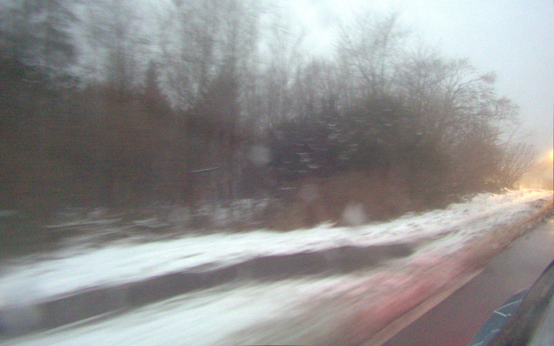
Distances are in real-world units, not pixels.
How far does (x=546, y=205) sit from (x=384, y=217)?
29.5 ft

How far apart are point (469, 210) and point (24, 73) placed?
12669mm

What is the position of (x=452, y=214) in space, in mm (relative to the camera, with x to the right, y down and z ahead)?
(5605, 1352, 8953)

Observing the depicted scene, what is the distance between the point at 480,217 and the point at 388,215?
3.17 meters

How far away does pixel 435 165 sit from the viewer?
11.3 m

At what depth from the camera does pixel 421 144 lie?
35.5 feet

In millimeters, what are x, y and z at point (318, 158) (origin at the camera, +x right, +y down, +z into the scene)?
(1705, -413, 10917)

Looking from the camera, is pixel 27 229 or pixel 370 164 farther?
pixel 370 164

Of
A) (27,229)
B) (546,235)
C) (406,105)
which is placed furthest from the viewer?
(406,105)

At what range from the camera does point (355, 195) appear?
26.0ft

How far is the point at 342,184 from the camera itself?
8808 mm

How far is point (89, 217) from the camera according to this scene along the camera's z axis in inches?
244

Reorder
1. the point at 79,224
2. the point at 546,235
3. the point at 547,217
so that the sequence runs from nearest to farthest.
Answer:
the point at 79,224 < the point at 546,235 < the point at 547,217

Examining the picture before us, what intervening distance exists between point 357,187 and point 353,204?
941 mm

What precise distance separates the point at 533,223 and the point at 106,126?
12.6 metres

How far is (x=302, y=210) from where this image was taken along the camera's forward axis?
7593 millimetres

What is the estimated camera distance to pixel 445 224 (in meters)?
7.81

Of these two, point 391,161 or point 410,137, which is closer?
point 391,161

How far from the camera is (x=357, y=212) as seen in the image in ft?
25.3

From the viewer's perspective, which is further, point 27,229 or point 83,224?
point 83,224

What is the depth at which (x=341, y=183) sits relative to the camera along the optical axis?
8693 millimetres

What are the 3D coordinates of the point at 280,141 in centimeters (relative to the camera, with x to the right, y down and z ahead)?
(33, -129, 1367)

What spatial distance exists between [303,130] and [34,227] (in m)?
9.15
